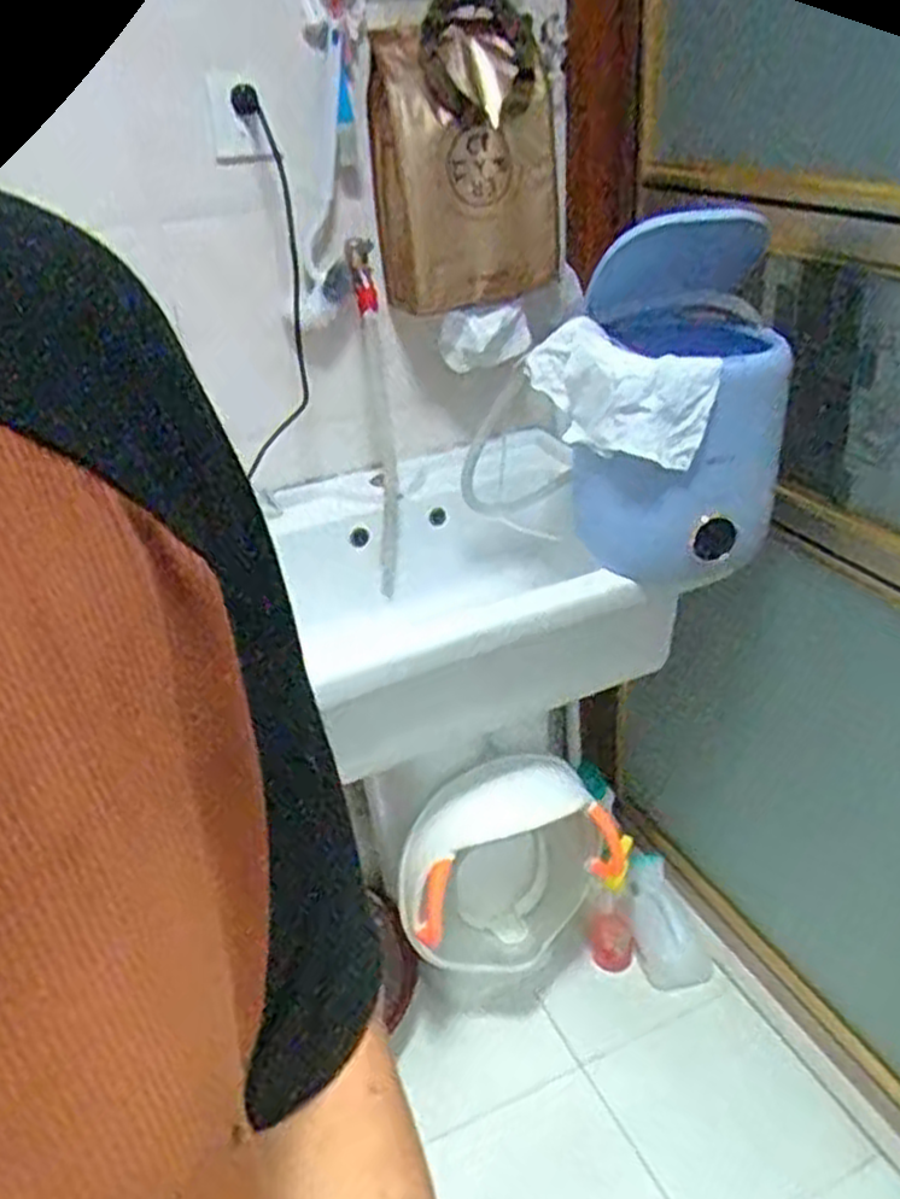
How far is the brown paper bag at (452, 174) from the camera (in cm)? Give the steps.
Edge pixels: (417, 24), (442, 315)
Real size ≈ 37.8 cm
Size in pixels = √((442 − 417)² + (315 − 24)²) = 292 px
Focal length ≈ 940 px
Depth = focal length × real size / size in pixels = 940 × 37.8 / 292 = 121.7 cm
